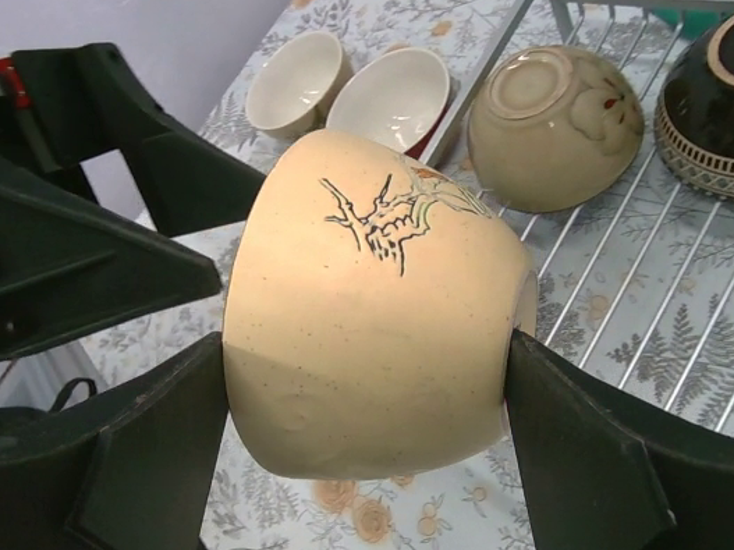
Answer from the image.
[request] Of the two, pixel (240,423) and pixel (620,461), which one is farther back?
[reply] pixel (240,423)
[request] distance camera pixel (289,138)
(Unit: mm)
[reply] 530
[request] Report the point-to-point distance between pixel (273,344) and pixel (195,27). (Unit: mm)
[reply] 692
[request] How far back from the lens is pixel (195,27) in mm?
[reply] 701
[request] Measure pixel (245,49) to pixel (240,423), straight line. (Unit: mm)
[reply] 719
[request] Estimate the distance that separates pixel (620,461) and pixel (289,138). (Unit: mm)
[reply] 492
